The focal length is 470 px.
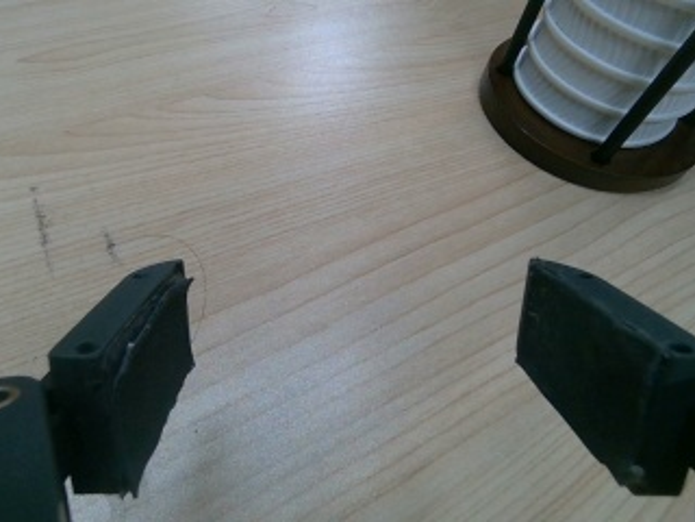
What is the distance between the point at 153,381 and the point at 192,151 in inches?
5.45

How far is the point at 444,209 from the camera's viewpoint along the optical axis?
0.654 feet

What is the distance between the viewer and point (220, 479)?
130 mm

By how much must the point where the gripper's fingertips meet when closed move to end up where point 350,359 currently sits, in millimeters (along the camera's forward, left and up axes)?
(42, -2, -25)

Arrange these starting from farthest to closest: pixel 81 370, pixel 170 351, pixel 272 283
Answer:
pixel 272 283 → pixel 170 351 → pixel 81 370

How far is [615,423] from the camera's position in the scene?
0.252 feet

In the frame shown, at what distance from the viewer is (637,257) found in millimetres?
203

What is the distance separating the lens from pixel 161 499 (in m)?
0.125

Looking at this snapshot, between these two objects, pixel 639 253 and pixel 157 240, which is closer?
pixel 157 240

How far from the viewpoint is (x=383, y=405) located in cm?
15.0

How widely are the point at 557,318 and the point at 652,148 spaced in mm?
177

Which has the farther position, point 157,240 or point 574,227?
point 574,227

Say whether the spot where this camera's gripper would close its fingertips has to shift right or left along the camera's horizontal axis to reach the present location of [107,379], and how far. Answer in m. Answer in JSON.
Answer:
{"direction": "left", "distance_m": 0.032}

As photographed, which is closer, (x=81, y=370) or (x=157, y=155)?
(x=81, y=370)

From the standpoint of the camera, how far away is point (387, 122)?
0.222 meters

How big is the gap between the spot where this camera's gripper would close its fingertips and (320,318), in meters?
0.051

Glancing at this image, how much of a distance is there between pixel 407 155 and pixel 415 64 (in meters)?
0.069

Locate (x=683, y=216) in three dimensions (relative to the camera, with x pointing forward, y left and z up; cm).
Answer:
(22.1, -14.7, 2.0)

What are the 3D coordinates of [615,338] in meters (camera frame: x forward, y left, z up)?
(0.076, -0.041, -0.012)

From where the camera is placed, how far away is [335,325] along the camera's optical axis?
162 millimetres

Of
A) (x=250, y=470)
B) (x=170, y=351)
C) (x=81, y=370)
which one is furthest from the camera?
(x=250, y=470)

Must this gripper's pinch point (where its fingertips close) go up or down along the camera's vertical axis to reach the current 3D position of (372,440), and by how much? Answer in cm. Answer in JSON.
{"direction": "down", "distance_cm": 4.7}

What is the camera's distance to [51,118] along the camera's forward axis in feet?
0.622

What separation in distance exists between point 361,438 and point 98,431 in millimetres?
94

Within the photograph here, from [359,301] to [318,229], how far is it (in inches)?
1.33

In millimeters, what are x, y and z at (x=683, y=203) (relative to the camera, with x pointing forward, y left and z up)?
(226, -151, 26)

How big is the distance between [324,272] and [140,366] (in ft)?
0.343
